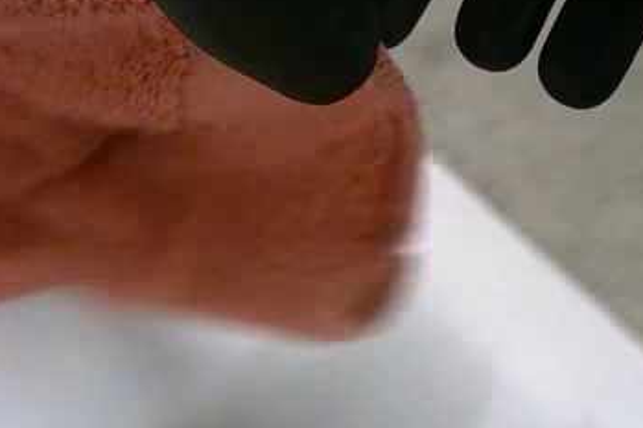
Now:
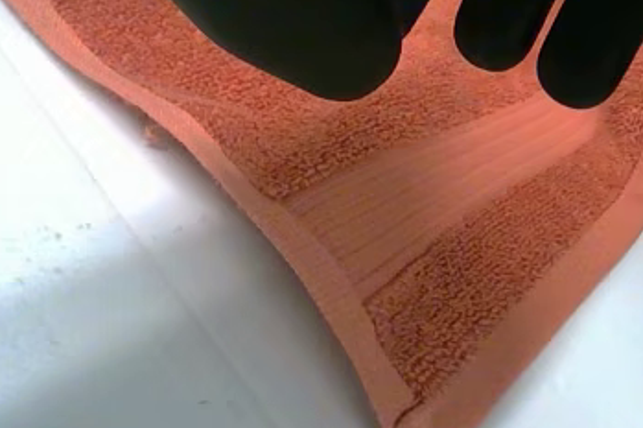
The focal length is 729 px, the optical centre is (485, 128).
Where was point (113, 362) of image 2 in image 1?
out of view
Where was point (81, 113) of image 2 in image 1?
out of view
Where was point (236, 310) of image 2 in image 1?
out of view
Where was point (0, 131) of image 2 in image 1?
out of view
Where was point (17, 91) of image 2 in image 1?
out of view
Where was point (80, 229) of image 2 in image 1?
out of view
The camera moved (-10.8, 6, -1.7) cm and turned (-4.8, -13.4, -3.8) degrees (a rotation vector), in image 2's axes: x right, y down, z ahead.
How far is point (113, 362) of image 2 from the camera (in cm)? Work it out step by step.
Match in image 1: out of view, so can't triangulate
Estimated depth ≈ 14.0 cm
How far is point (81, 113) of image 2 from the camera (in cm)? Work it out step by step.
Match in image 1: out of view, so can't triangulate
Estimated depth ≈ 17.2 cm
